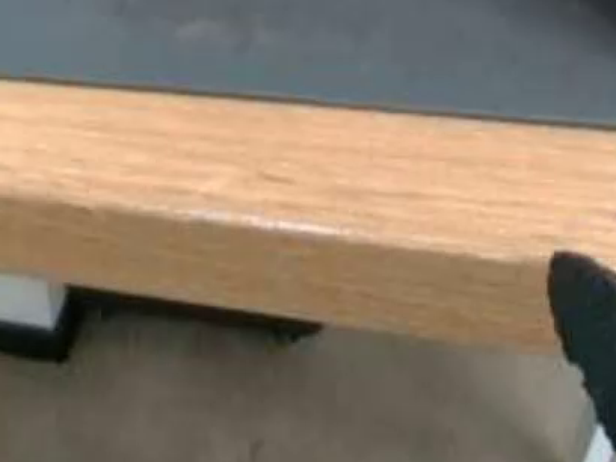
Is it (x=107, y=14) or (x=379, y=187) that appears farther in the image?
(x=107, y=14)

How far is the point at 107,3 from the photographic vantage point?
0.272 m

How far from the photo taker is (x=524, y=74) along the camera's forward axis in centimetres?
25.3

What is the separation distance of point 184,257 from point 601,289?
0.123 m

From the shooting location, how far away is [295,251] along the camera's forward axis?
208mm

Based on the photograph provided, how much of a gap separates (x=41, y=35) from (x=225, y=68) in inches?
2.72

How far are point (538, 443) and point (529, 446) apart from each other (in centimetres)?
1.4

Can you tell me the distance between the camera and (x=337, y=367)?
48.63 inches

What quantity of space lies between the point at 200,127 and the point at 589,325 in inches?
5.37

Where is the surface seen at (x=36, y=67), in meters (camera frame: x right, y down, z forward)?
(-0.093, -0.042, 0.242)

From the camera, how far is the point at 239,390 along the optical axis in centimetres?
118.7

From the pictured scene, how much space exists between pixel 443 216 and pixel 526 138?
0.041 meters

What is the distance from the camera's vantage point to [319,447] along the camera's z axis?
3.693 ft

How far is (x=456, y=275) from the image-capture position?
8.19 inches

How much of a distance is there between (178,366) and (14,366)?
28.1 cm

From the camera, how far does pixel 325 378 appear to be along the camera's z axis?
3.995 feet

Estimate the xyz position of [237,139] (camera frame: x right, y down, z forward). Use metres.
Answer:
(-0.022, -0.021, 0.225)

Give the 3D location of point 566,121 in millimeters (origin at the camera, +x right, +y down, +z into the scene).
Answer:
(77, -25, 239)

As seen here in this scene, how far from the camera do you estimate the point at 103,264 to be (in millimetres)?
215
